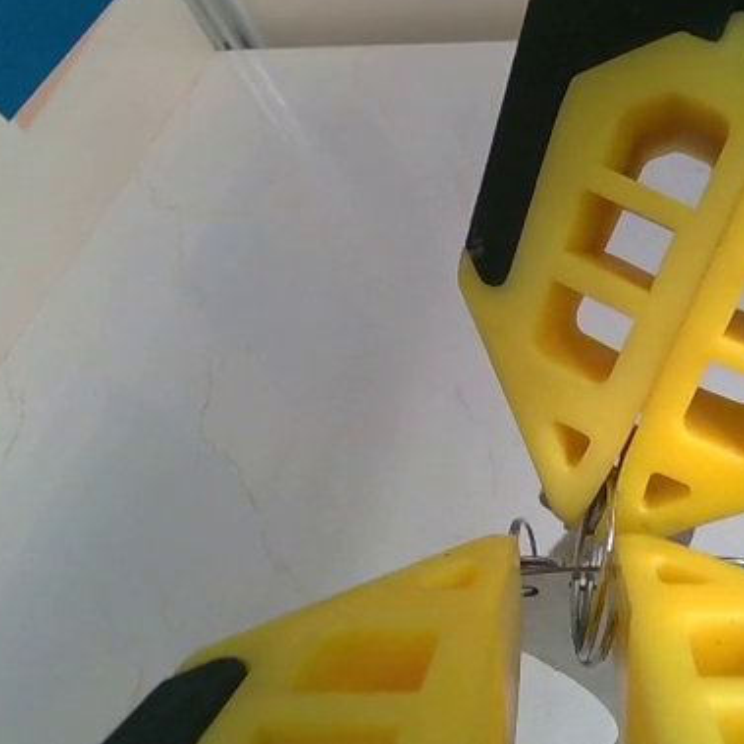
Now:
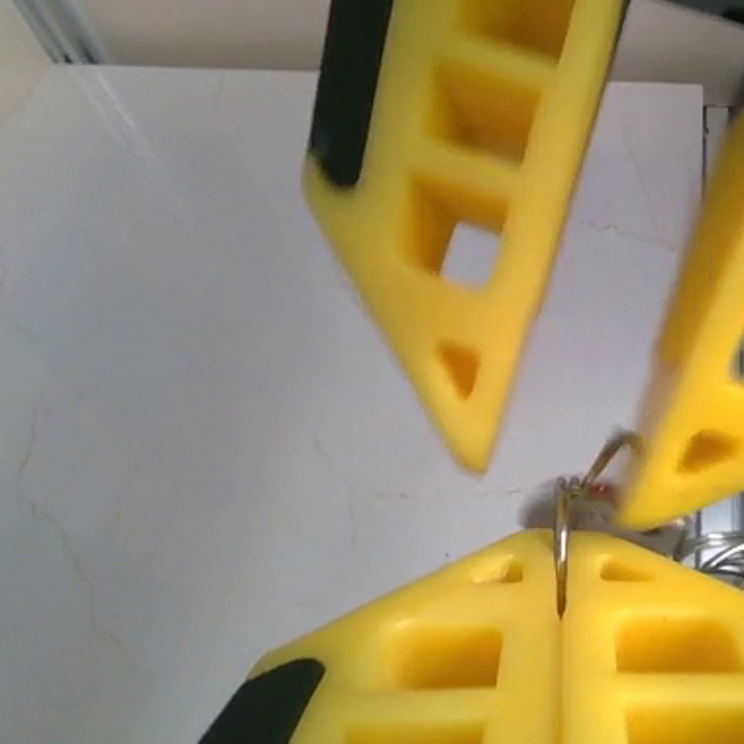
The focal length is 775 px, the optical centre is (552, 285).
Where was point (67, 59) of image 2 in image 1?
[227, 46]
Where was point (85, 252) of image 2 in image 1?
[248, 220]
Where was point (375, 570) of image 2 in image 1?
[516, 513]
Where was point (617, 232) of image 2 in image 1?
out of view
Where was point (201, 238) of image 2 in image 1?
[348, 205]
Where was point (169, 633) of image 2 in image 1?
[332, 562]
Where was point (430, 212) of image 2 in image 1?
moved
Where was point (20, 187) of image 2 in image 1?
[191, 164]
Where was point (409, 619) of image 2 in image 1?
on the gripper
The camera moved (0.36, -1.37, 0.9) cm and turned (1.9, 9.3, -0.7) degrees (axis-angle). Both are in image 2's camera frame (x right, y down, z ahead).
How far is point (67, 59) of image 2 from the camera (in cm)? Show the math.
In image 1: (227, 46)
Lens distortion: small
With the camera's turn undone = (227, 46) rotated by (-1.9, -9.3, 0.7) degrees = (74, 49)
Disparity in y = 49 − 59 = -10 px
Pixels from centre = 49 − 285 = -236 px
Depth = (focal length × move down − pixels from centre × move ahead) ÷ disparity = (775 × (-1.37) − (-236) × 0.9) ÷ (-10) = (-1061.75 − (-212.4)) ÷ (-10) = -849.35 ÷ (-10) = 84.9 cm
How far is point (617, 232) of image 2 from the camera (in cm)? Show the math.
In image 1: out of view, so can't triangulate
Depth ≈ 64.7 cm
